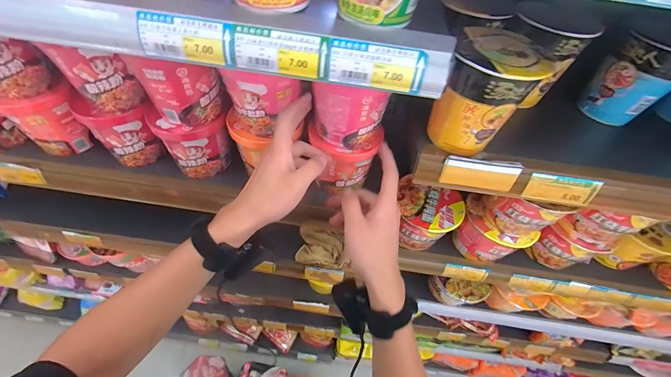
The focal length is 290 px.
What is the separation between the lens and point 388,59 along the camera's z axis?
26.8 centimetres

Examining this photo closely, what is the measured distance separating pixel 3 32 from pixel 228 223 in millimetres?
286

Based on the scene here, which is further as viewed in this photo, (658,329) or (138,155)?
(658,329)

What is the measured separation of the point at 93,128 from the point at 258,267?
0.417 m

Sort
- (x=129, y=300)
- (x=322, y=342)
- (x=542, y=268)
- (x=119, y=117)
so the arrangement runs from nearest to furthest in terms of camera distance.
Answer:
1. (x=129, y=300)
2. (x=119, y=117)
3. (x=542, y=268)
4. (x=322, y=342)

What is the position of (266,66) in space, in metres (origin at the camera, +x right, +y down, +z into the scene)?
(-0.067, -0.118, 0.283)

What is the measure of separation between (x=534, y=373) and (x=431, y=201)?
4.011 ft

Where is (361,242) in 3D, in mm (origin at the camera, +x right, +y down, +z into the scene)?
(29, 60, 323)

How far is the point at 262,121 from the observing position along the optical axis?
15.47 inches

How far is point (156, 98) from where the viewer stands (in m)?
0.381

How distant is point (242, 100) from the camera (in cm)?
37.0

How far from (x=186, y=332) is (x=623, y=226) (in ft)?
4.898

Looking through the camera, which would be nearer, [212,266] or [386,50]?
[386,50]

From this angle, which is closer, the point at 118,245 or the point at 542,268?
the point at 542,268

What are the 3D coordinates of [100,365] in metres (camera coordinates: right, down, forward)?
(-0.236, 0.177, 0.294)

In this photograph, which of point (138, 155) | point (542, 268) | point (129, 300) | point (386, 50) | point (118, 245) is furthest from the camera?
point (118, 245)

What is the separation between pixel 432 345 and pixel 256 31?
47.43 inches

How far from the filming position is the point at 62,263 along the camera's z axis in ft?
2.895

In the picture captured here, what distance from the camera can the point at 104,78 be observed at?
1.260 feet

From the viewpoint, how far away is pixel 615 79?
0.406 m

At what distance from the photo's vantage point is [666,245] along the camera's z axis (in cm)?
52.0

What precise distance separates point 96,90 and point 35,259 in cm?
83.2

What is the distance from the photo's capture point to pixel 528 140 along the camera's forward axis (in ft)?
1.751
